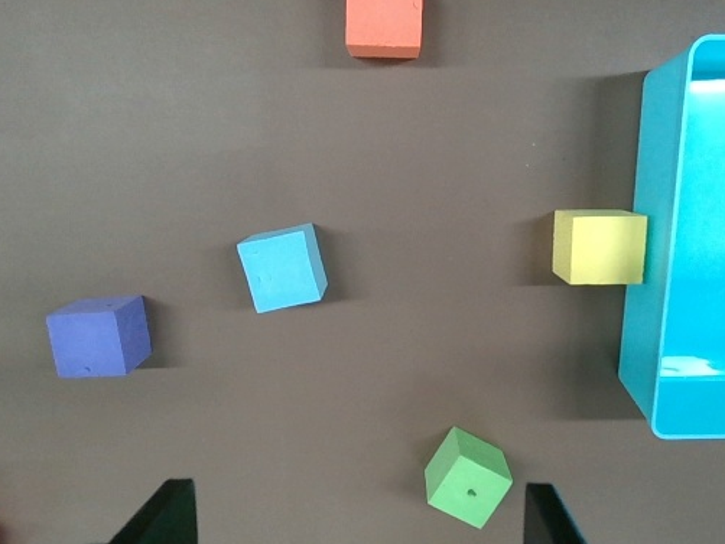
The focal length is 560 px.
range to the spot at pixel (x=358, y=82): 51 cm
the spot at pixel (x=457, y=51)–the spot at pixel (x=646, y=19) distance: 17 cm
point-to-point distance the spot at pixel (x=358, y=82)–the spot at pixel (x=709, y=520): 59 cm
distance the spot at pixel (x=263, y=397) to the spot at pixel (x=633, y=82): 47 cm
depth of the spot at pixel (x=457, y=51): 50 cm
